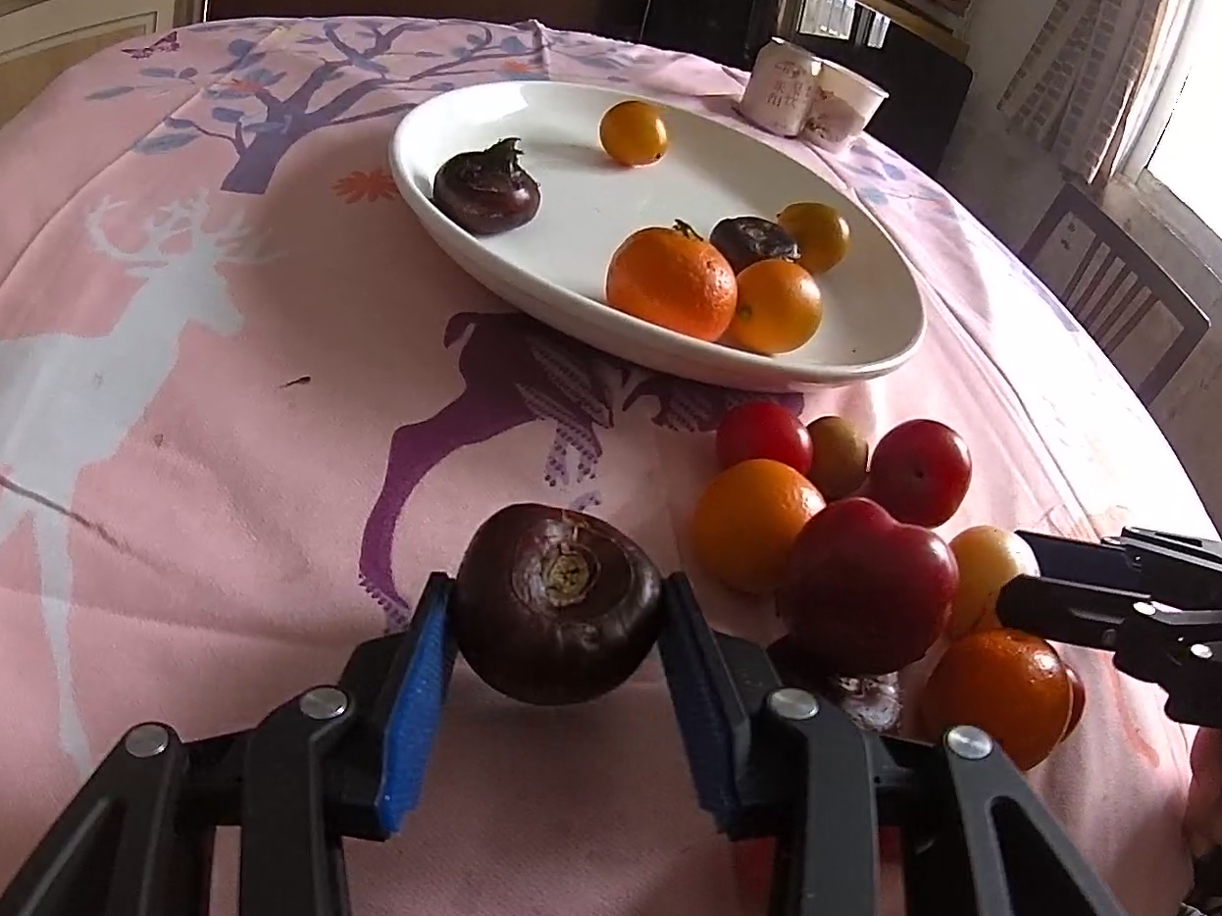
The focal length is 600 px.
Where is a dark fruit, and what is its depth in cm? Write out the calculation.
Position in the image: (556, 594)
Edges: (456, 587), (658, 628)
Size in the image = √((658 - 456)² + (628 - 587)²) = 206 px
True size ≈ 4.0 cm
Depth = focal length · true size / size in the image = 600 · 4.0 / 206 = 11.7 cm
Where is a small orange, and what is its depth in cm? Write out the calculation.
Position in the image: (752, 510)
Edges: (717, 580), (783, 465)
Size in the image = √((783 - 717)² + (580 - 465)²) = 133 px
True size ≈ 3.5 cm
Depth = focal length · true size / size in the image = 600 · 3.5 / 133 = 15.8 cm
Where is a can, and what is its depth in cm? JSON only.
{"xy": [780, 90], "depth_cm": 46.6}
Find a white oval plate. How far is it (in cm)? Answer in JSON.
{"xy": [567, 249], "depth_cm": 24.3}
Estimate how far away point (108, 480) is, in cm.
13.4
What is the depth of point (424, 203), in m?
0.189
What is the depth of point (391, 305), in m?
0.206
